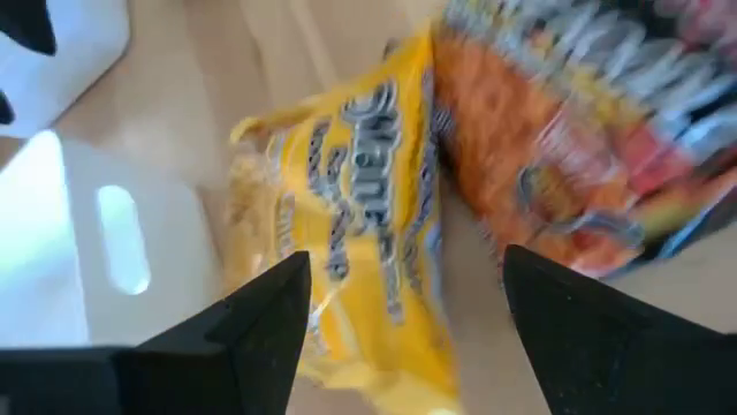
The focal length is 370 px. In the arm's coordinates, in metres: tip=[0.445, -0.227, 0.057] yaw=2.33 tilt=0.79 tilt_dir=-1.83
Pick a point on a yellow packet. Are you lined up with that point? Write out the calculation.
Yellow packet: at (358, 249)
Going straight down, the gripper lands at: (440, 279)
Error right in the picture ≈ -0.023 m
Error up in the picture ≈ 0.009 m
Picture right, in the arm's axes = (cos(yaw), sin(yaw)) = (cos(2.33), sin(2.33)) = (-0.688, 0.725)
Picture up, in the arm's axes = (-sin(yaw), cos(yaw)) = (-0.725, -0.688)
Move = error right · picture right + error up · picture up = -0.023 · (-0.688, 0.725) + 0.009 · (-0.725, -0.688) = (0.009, -0.023) m
Target = tip + move = (0.445, -0.227) + (0.009, -0.023) = (0.454, -0.250) m
Length of the move = √(0.009² + (-0.023)²) = 0.025 m
Lined up (within 0.02 m)? 0.025 ≥ 0.02, so no
